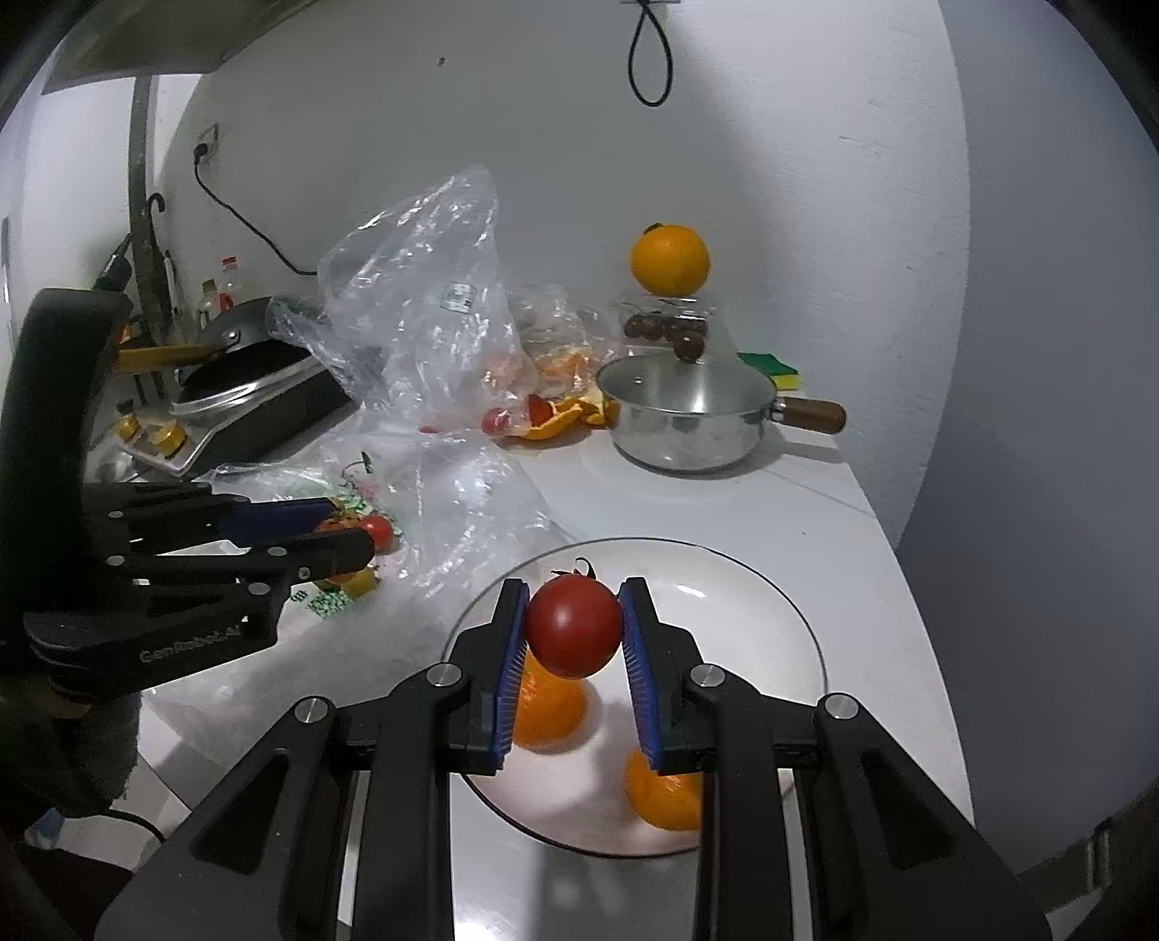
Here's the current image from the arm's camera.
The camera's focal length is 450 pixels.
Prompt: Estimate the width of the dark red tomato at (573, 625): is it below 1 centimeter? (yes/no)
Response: No.

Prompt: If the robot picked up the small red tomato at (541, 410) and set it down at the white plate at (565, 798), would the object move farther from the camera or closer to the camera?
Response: closer

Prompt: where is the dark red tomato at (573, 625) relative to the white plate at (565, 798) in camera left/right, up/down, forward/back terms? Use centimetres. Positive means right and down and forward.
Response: [0.3, -9.7, -4.4]

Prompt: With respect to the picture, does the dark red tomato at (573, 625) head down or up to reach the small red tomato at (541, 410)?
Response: up

